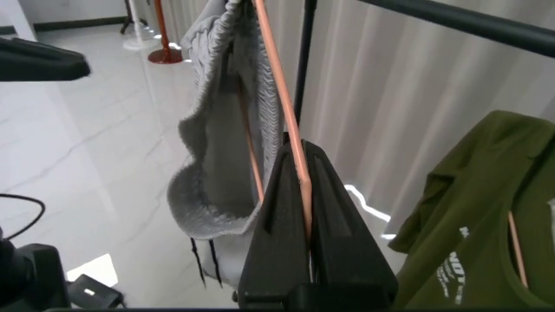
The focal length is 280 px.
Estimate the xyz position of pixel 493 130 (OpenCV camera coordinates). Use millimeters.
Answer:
(355, -42, 450)

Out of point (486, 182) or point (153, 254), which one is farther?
point (153, 254)

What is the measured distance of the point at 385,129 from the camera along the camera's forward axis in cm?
131.8

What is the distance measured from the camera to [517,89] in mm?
840

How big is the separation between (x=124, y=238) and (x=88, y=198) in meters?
0.356

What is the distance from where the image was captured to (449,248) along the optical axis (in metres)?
0.513

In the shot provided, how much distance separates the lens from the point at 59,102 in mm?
2135

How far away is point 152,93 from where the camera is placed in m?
2.387

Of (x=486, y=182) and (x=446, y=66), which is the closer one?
(x=486, y=182)

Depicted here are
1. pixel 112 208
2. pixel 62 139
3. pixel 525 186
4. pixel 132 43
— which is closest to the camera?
pixel 525 186

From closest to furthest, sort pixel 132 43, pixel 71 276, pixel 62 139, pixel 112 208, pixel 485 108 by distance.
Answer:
pixel 485 108
pixel 71 276
pixel 112 208
pixel 62 139
pixel 132 43

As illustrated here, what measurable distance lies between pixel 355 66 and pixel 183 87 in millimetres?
1740

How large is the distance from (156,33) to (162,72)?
1185 mm

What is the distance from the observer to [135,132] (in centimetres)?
195.6

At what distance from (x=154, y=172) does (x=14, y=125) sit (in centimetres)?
111.8

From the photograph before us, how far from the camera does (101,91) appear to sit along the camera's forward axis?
92.05 inches

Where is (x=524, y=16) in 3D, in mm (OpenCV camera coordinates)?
(680, -384, 756)

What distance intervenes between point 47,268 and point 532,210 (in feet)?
2.368

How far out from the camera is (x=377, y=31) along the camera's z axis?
1146 mm

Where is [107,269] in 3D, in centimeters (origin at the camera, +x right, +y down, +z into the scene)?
(-72.9, 49.2, 119.2)

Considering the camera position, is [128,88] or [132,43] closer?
[128,88]

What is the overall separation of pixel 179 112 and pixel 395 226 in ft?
5.660

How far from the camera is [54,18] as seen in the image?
3.173 m
